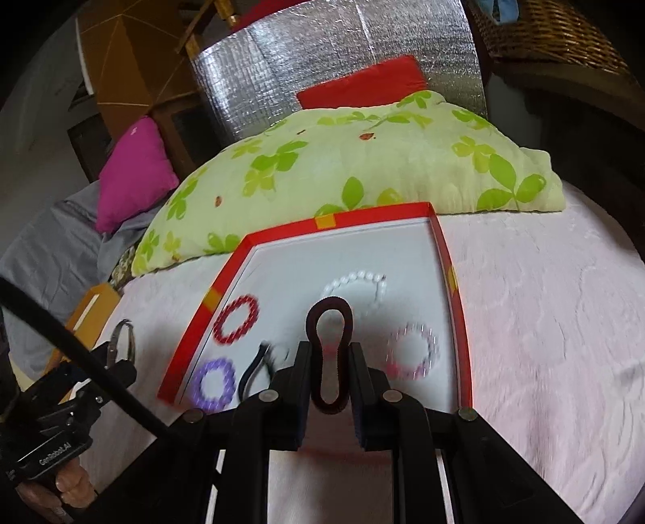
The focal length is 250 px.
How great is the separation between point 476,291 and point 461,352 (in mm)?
81

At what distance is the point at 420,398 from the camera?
0.15m

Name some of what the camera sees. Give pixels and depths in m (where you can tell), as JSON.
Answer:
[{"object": "light green pillow", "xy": [363, 161], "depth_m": 0.283}, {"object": "pale pink embossed bedspread", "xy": [544, 323]}, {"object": "silver quilted foil panel", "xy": [331, 53]}, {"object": "red shallow box", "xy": [440, 238], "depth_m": 0.236}]

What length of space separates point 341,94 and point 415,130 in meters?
0.51

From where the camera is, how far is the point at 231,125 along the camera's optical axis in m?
0.80

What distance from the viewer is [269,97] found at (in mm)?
701

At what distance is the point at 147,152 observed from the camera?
1.901 feet

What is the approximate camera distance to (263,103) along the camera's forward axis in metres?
0.72

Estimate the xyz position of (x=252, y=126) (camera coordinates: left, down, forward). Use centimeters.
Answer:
(29.2, -62.2, 80.2)

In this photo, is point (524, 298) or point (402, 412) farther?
point (524, 298)

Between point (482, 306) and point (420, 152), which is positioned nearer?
point (482, 306)

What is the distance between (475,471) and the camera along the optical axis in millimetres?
42

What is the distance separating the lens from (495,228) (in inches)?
9.89

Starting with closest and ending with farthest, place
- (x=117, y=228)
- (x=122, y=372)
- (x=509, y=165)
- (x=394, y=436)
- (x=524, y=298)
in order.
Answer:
1. (x=394, y=436)
2. (x=122, y=372)
3. (x=524, y=298)
4. (x=509, y=165)
5. (x=117, y=228)

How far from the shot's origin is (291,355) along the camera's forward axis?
0.691 ft

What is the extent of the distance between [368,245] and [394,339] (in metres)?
0.13

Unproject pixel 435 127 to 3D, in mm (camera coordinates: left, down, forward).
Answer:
(-158, -226, 281)

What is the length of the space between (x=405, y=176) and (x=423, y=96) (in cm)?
35.6
